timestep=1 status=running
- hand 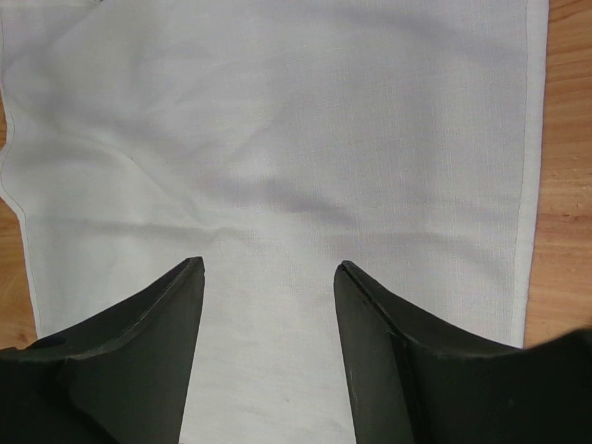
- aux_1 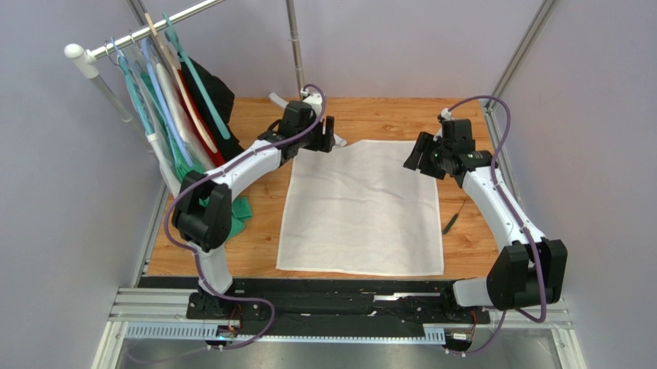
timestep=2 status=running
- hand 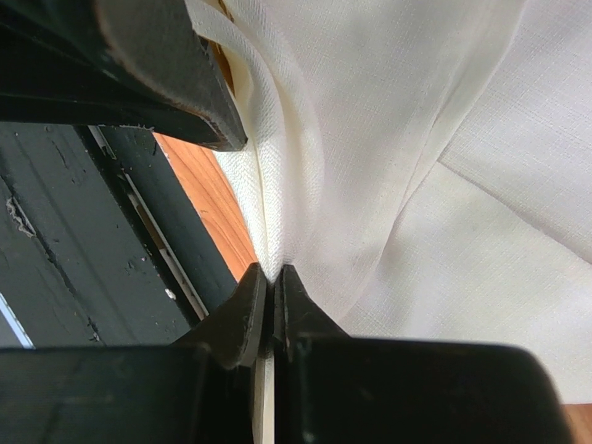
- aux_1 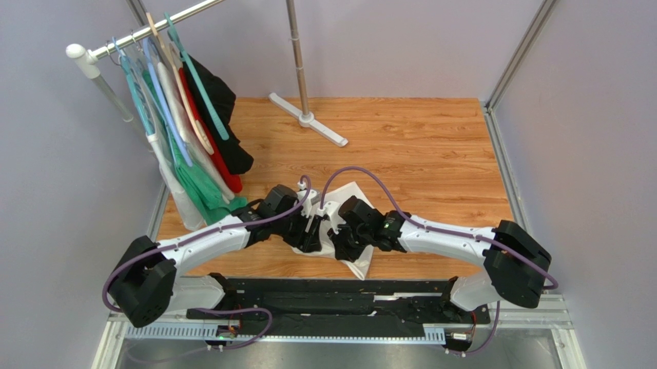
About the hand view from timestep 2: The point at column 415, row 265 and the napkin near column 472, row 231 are 3 cm apart.
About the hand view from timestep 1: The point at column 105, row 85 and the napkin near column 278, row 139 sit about 18 cm from each other.
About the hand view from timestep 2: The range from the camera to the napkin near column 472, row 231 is 18 cm.
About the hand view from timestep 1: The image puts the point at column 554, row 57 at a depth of 24 cm.
